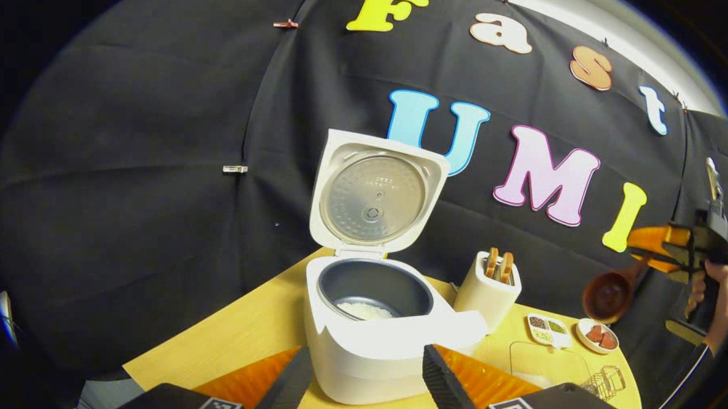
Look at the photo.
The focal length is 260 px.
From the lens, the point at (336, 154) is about 16.0 inches away.
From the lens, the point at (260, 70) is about 31.5 inches away.
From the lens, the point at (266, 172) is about 35.8 inches away.
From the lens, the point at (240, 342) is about 14.3 inches away.
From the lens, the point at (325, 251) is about 32.9 inches away.
